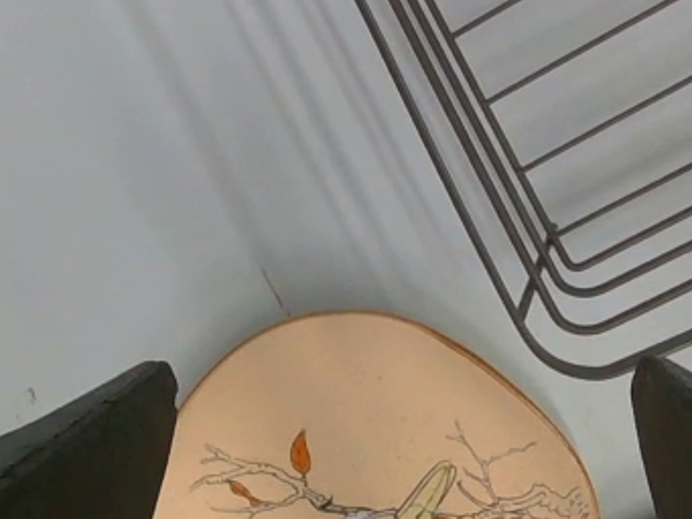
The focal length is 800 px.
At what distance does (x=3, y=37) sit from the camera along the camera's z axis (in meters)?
0.38

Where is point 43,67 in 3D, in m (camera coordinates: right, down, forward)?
(-0.139, -0.088, 0.380)

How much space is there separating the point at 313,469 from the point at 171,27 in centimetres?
21.1

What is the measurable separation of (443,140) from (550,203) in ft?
0.18

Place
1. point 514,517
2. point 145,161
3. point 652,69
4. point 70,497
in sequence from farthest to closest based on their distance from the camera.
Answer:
1. point 145,161
2. point 514,517
3. point 652,69
4. point 70,497

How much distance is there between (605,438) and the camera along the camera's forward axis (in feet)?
1.12

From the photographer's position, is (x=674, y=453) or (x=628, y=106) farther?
(x=628, y=106)

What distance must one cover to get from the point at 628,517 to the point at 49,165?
31.3cm

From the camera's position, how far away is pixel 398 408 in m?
0.35

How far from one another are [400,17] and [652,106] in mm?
112

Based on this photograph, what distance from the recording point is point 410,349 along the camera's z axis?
34.1 cm

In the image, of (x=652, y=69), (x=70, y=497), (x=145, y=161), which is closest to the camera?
(x=70, y=497)

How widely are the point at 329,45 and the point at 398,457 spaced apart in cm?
18.6

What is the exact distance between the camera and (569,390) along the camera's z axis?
1.128 ft

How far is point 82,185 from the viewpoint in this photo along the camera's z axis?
1.258 ft

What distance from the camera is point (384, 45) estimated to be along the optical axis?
1.128 feet

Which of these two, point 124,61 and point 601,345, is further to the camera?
point 124,61

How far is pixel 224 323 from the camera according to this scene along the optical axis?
37.6cm

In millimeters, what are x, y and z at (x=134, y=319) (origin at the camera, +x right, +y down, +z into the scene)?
(-100, 29, 386)

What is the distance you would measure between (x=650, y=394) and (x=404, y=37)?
9.45 inches

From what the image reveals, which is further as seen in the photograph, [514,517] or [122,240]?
[122,240]

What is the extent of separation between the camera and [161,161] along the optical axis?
37.3 cm

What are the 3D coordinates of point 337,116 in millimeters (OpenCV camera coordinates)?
(-3, -63, 352)
